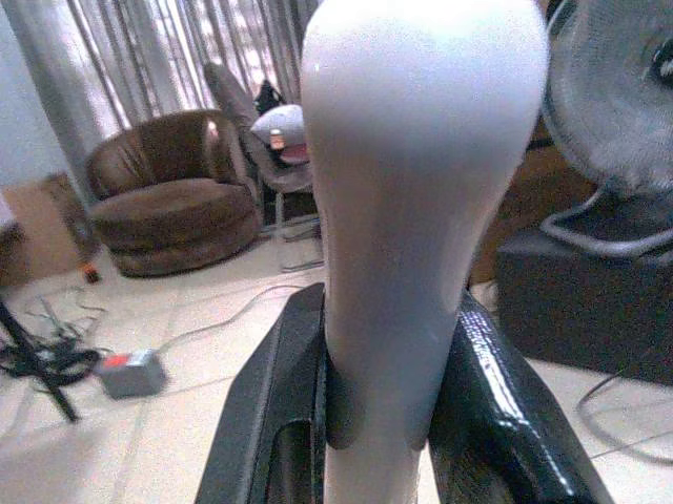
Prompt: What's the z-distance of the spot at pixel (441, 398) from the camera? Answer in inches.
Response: 2.7 inches

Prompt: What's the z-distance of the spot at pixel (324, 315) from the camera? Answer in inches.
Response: 2.9 inches

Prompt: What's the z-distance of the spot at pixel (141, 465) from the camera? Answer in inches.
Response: 35.5 inches

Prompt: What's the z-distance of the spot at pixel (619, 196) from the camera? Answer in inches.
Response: 36.6 inches

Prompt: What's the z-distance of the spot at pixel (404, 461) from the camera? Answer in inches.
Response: 3.2 inches

